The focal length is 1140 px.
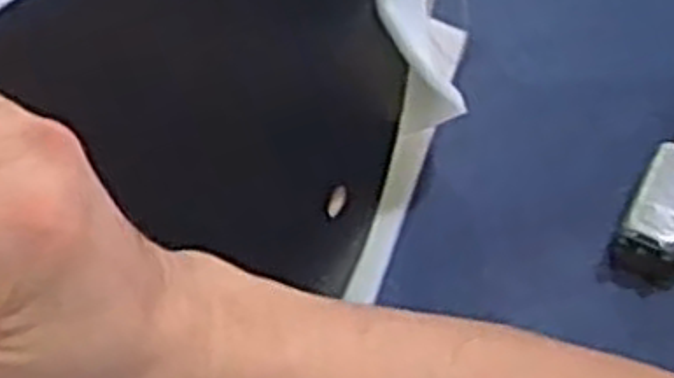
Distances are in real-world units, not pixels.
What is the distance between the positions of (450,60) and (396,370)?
0.514 meters

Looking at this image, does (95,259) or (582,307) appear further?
(582,307)

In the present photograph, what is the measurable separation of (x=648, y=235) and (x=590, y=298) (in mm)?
64

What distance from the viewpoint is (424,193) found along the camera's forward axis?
2.670 ft

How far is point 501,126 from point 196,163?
219 mm

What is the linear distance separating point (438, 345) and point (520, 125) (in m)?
0.448

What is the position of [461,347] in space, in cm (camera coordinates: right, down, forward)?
(4.4, 5.6, 40.0)

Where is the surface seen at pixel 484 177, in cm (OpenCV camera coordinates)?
(10.3, -0.8, 79.8)

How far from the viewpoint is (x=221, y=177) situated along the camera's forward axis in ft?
2.471

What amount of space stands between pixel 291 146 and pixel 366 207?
0.077m

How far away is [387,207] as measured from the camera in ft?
2.623

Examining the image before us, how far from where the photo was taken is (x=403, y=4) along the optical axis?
0.688m

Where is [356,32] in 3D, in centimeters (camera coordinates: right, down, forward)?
(1.2, -9.5, 69.7)

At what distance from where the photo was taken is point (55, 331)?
31.3 centimetres

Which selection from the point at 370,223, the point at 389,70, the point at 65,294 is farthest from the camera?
the point at 370,223

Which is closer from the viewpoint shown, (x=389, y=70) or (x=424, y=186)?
(x=389, y=70)

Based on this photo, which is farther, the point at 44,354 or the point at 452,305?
the point at 452,305

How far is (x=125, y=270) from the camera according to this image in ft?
1.100

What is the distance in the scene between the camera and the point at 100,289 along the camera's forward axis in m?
0.323

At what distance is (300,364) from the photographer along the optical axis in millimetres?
367

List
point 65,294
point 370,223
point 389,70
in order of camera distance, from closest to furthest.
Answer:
point 65,294 < point 389,70 < point 370,223

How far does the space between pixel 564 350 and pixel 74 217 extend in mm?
191

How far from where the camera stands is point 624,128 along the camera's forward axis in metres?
0.826
